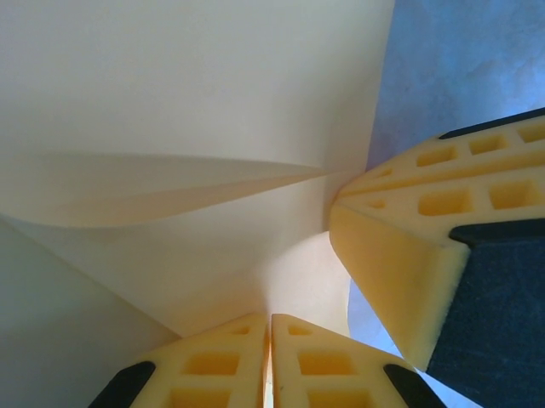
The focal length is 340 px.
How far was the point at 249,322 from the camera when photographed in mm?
83

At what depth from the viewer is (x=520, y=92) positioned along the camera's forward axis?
0.491ft

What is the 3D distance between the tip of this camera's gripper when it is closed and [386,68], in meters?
0.082

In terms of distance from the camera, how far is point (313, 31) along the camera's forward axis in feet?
0.260

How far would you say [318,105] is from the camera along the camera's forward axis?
8.6cm

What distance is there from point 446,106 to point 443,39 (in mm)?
23

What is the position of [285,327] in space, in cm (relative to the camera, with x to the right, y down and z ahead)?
(0.4, 2.9, 8.0)

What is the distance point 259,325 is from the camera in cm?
8.1

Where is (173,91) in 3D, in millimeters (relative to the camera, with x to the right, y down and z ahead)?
(-18, -22, 65)

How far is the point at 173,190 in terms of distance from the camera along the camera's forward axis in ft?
0.229

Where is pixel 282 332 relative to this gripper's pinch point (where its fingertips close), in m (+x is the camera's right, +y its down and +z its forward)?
(0.003, -0.005, -0.016)

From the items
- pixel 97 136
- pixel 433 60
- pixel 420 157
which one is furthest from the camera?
pixel 433 60

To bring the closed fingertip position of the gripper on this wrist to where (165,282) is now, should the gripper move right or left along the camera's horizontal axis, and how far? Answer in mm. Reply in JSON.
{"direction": "left", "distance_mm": 23}

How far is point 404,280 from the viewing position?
0.062 meters

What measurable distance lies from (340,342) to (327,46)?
70 mm

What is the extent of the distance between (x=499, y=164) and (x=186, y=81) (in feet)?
0.212

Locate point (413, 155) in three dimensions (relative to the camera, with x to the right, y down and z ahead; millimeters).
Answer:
(39, -14, 89)

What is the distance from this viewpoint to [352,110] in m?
0.093

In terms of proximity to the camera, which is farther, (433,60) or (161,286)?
(433,60)

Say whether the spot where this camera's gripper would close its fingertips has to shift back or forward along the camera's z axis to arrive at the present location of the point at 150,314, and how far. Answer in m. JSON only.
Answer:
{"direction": "back", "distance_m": 0.019}

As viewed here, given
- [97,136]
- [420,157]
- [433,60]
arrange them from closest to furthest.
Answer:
[97,136]
[420,157]
[433,60]

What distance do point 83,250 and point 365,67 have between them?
0.083m

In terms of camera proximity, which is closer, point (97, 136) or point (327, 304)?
point (97, 136)

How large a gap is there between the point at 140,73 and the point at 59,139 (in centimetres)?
1.8

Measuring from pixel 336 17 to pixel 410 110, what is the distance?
1.65 inches

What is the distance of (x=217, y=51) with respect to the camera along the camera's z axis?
0.068 metres

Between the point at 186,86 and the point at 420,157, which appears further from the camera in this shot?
the point at 420,157
